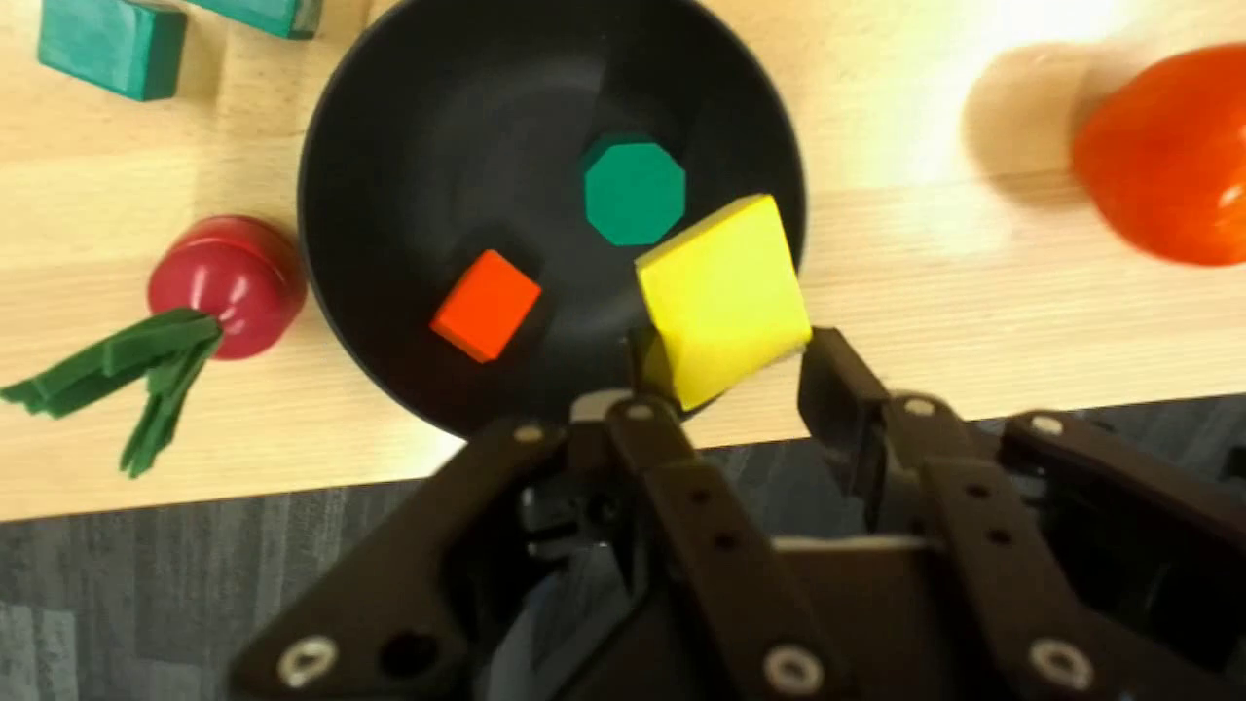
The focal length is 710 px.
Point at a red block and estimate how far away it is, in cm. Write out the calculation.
Pixel: (487, 304)
Opposite edges: (457, 347), (515, 267)
Apparent size = sqrt((515 - 457)^2 + (347 - 267)^2) = 99 px
Real size: about 4.0 cm
Depth = focal length * real size / apparent size = 710 * 4.0 / 99 = 28.7 cm
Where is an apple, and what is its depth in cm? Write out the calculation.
Pixel: (1173, 157)
Opposite edges: (1157, 62), (1157, 258)
Apparent size = 258 - 62 = 196 px
Real size: about 7.2 cm
Depth = focal length * real size / apparent size = 710 * 7.2 / 196 = 26.1 cm
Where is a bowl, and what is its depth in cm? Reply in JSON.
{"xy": [389, 157], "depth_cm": 26.6}
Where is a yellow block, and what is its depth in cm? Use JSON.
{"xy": [725, 302], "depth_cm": 16.1}
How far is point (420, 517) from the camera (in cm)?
9.9
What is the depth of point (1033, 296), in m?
0.337
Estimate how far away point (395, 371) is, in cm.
26.7
